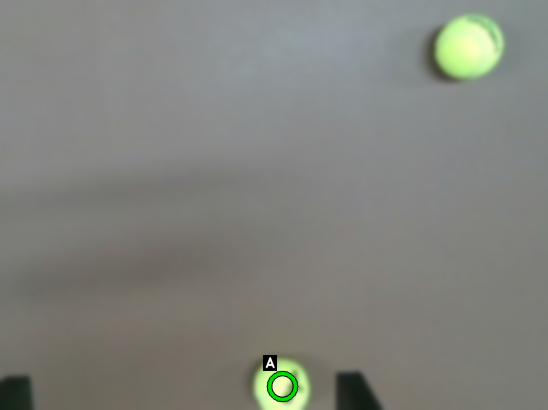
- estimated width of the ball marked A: 69 mm
